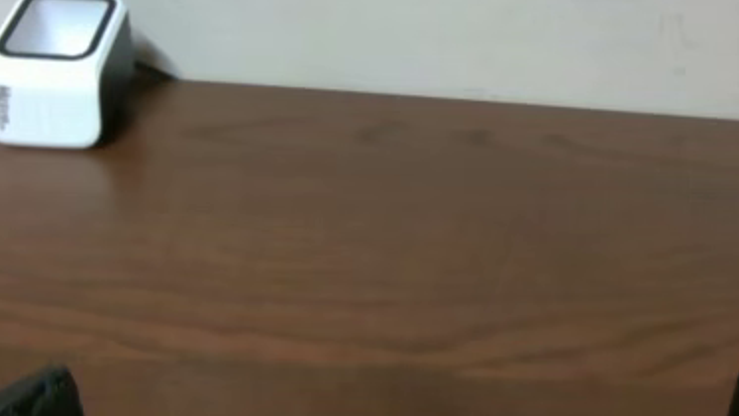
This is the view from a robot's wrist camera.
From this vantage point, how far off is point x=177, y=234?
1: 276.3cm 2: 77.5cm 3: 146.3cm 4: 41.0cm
4
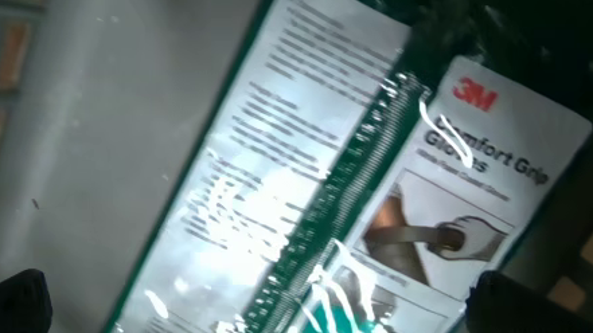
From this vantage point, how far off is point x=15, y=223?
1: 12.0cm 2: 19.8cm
2
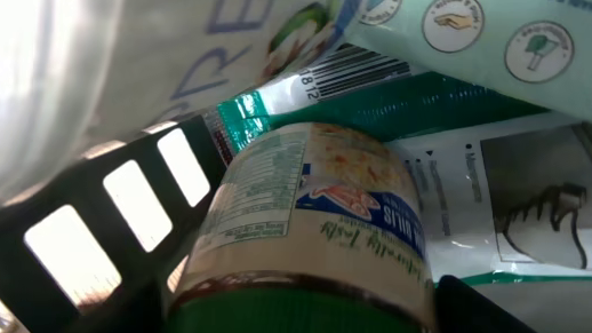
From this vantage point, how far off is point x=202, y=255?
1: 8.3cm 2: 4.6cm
1
